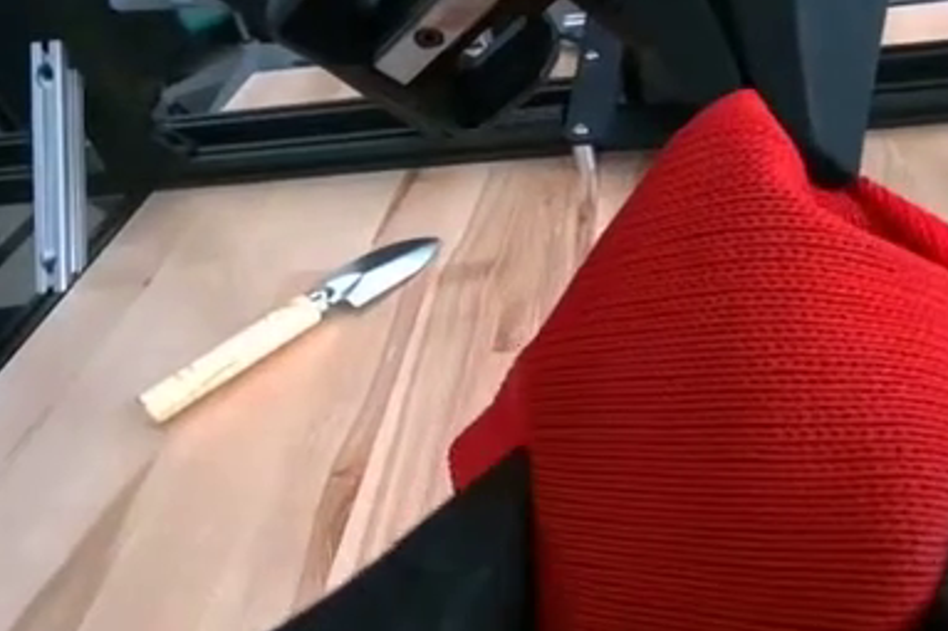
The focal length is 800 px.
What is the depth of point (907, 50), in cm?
51.4
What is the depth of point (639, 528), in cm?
7.8
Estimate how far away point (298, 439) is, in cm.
35.9
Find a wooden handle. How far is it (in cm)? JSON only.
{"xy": [268, 335], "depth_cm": 39.7}
